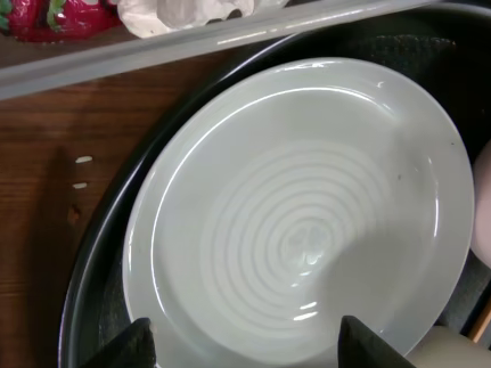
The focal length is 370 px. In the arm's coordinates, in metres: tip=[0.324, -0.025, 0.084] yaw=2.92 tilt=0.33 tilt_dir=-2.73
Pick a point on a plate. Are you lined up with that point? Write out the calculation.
Plate: pixel (300, 226)
Where the gripper would land: (198, 228)
Offset right in the picture: about 0.054 m
Offset up in the picture: about -0.004 m
Picture right, in the arm's axes = (cos(yaw), sin(yaw)) = (cos(2.92), sin(2.92)) = (-0.976, 0.220)
Picture up, in the arm's axes = (-sin(yaw), cos(yaw)) = (-0.220, -0.976)
Move = offset right * picture right + offset up * picture up = 0.054 * (-0.976, 0.220) + (-0.004) * (-0.220, -0.976) = (-0.052, 0.016) m
Goal = tip + move = (0.324, -0.025) + (-0.052, 0.016) = (0.272, -0.009) m
Distance to move = sqrt((-0.052)^2 + 0.016^2) = 0.054 m
Lined up (within 0.02 m)? 0.054 >= 0.02, so no
